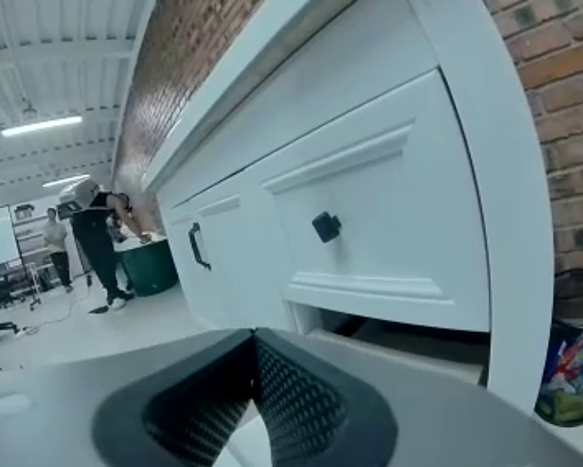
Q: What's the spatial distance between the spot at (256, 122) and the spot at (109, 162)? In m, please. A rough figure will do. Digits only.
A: 5.72
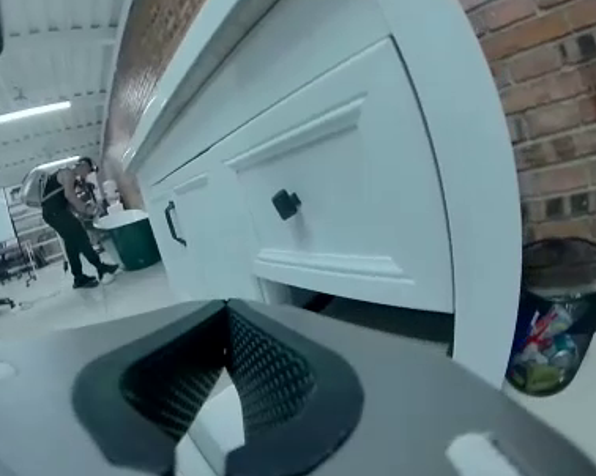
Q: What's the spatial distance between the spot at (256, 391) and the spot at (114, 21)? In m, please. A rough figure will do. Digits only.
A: 3.48
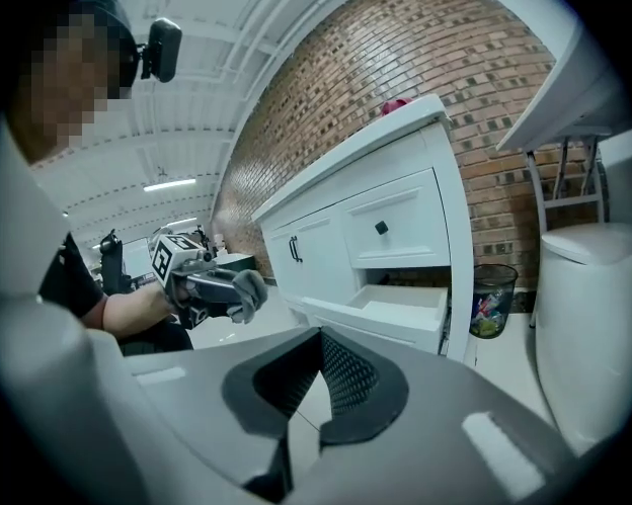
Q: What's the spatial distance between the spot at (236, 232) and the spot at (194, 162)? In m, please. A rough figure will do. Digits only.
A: 1.95
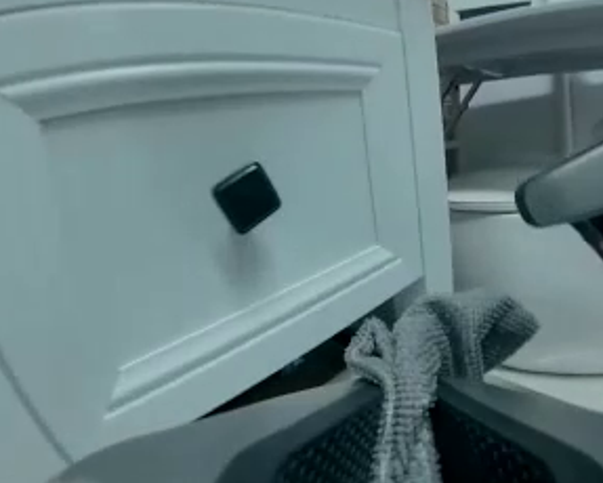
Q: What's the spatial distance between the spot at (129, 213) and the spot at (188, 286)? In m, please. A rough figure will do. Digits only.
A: 0.05
